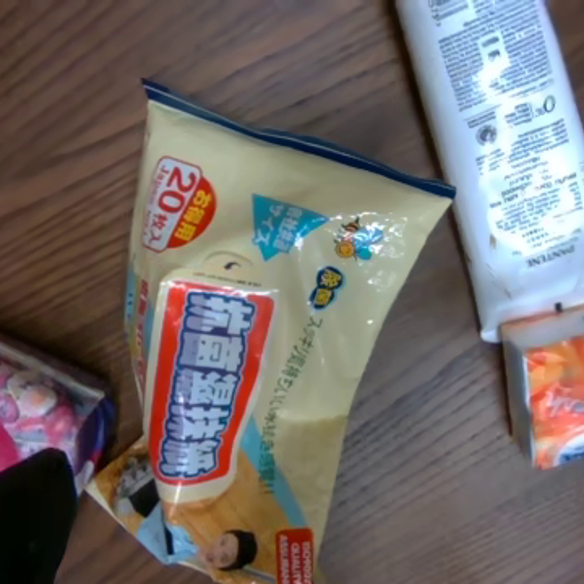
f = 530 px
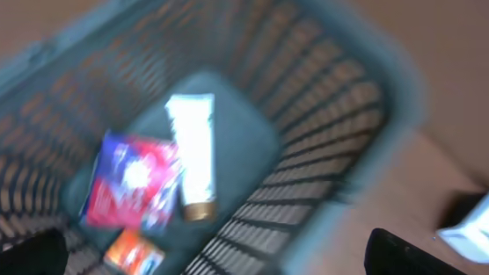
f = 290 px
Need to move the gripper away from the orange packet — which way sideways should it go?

Right

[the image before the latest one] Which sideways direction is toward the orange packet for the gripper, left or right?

Right

